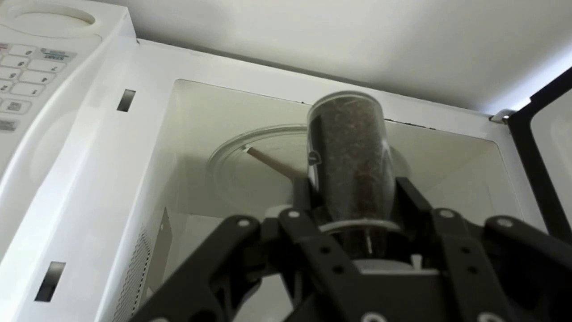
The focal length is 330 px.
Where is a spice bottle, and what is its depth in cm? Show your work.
Position in the image: (351, 148)
Endpoints: (309, 180), (393, 172)
Size in pixels = sqrt((393 - 309)^2 + (180 - 172)^2) = 84 px
Real size: about 3.9 cm
Distance = focal length * real size / size in pixels = 330 * 3.9 / 84 = 15.3 cm
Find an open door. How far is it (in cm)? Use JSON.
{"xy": [553, 148], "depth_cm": 32.0}
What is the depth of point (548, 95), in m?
0.329
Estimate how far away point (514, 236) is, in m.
0.109
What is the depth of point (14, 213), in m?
0.200
